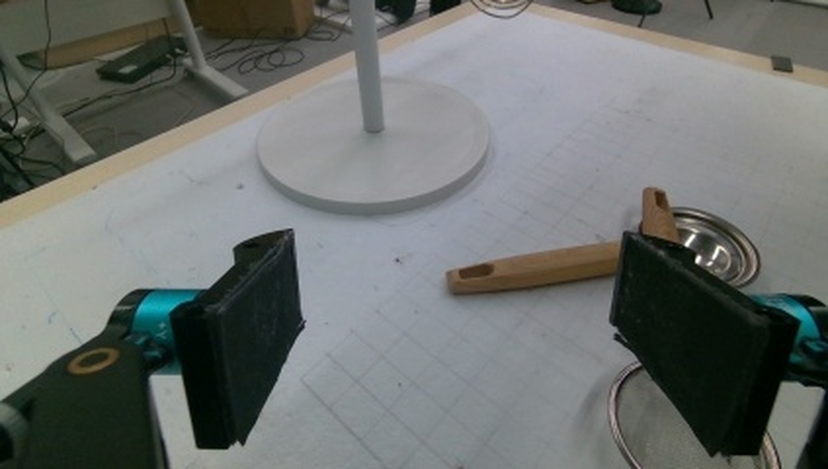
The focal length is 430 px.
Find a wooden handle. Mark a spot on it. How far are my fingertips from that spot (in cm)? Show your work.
Where the fingertips would meet: at (450, 262), depth ≈ 11.4 cm
Wooden handle: at (559, 266), depth ≈ 26.3 cm
Forward = object depth − fingertip depth = 26.3 − 11.4 = 14.9 cm
Right of the fingertips ≈ 8.1 cm
Down from the fingertips ≈ 1.3 cm
Straight-line distance = √(forward² + right² + down²) = √(14.9² + 8.1² + 1.3²) = 17.0 cm
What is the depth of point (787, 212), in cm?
32.1
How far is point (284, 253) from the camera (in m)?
0.093
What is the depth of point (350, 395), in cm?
22.4
